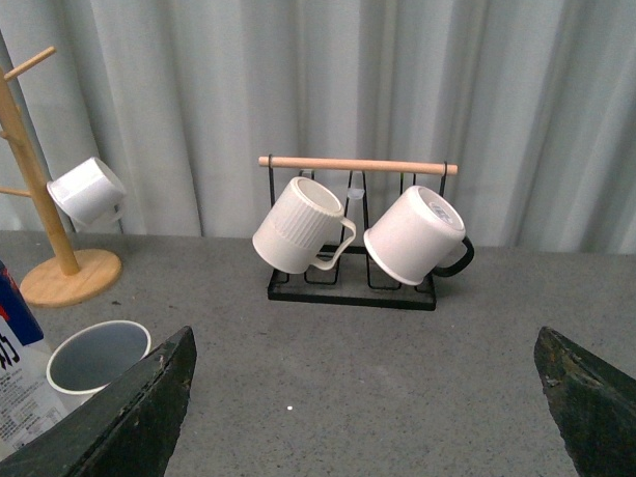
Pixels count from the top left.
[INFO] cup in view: Yes
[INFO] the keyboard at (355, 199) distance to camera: No keyboard visible
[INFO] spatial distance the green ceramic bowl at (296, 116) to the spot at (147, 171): Can't see any green ceramic bowl
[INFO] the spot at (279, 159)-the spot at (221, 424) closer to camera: The spot at (221, 424)
